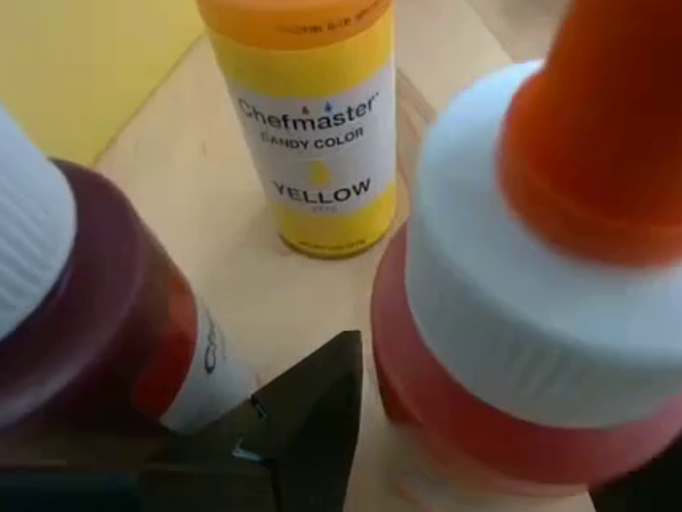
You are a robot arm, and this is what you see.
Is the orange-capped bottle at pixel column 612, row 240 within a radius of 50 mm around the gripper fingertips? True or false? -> False.
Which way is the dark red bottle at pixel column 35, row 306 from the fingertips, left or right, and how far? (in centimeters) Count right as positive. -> -4.4
